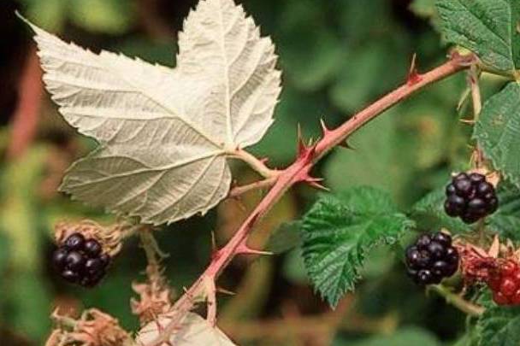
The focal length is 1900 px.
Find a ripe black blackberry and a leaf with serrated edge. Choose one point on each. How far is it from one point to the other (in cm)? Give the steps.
Ripe black blackberry: pixel (80, 260), depth ≈ 53.3 cm
Leaf with serrated edge: pixel (166, 114), depth ≈ 53.7 cm
Difference across the image ≈ 4.7 cm
Depth difference = 53.7 - 53.3 = 0.4 cm
Distance = √(difference across the image² + depth difference²) = √(4.7² + 0.4²) = 4.7 cm
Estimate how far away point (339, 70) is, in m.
0.824
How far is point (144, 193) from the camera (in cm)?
53.7
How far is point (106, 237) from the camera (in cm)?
54.0
